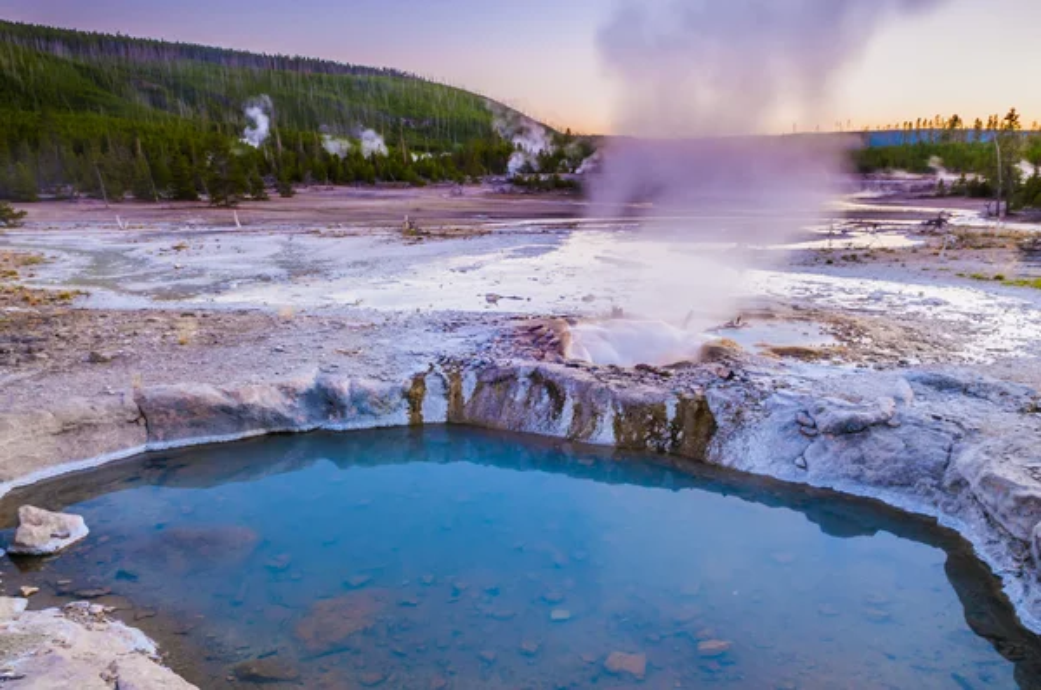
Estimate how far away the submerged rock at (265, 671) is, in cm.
304.9
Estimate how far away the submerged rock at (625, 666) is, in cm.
310.0
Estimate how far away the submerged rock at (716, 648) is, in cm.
320.7
